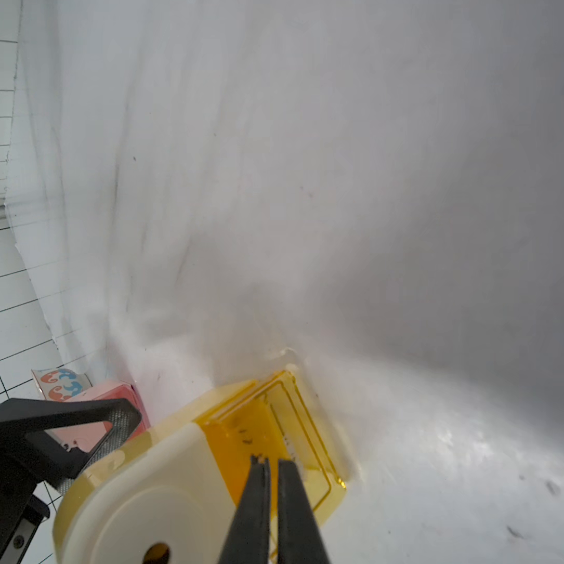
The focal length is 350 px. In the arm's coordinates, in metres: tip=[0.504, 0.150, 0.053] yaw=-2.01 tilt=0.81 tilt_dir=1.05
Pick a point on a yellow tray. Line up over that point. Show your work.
Yellow tray: at (301, 419)
Where the gripper would land: (350, 416)
Gap right in the picture: about -0.017 m
Gap up in the picture: about -0.010 m
Picture right, in the arm's axes = (cos(yaw), sin(yaw)) = (cos(-2.01), sin(-2.01)) = (-0.425, -0.905)
Picture up, in the arm's axes = (-sin(yaw), cos(yaw)) = (0.905, -0.425)
Move = gap right * picture right + gap up * picture up = -0.017 * (-0.425, -0.905) + (-0.010) * (0.905, -0.425) = (-0.002, 0.020) m
Target = tip + move = (0.504, 0.150) + (-0.002, 0.020) = (0.502, 0.170) m
Distance to move = sqrt((-0.002)^2 + 0.020^2) = 0.02010 m
Lined up before moving (within 0.02 m)? 0.02010 >= 0.02, so no
